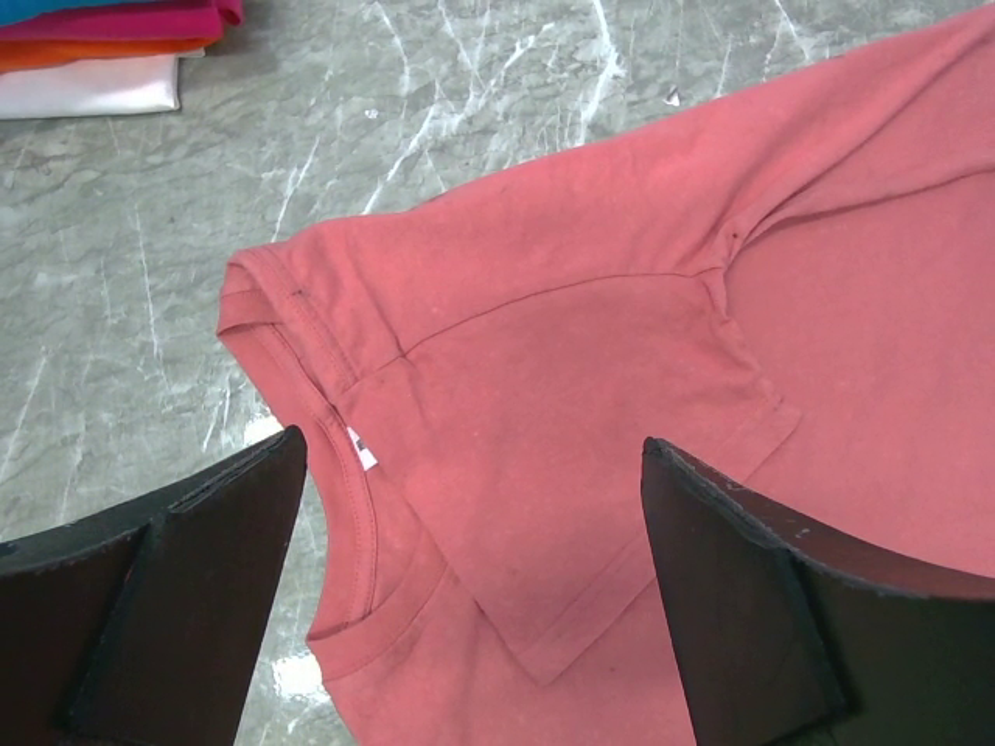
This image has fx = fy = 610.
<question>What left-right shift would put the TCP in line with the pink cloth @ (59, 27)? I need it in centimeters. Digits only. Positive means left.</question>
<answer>21.5</answer>
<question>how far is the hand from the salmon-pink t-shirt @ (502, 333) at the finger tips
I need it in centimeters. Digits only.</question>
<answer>18.4</answer>
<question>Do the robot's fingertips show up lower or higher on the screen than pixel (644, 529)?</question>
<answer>higher</answer>
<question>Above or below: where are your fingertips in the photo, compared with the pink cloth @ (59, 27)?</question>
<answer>below</answer>
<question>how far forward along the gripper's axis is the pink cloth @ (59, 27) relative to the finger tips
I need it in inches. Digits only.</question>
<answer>9.5</answer>
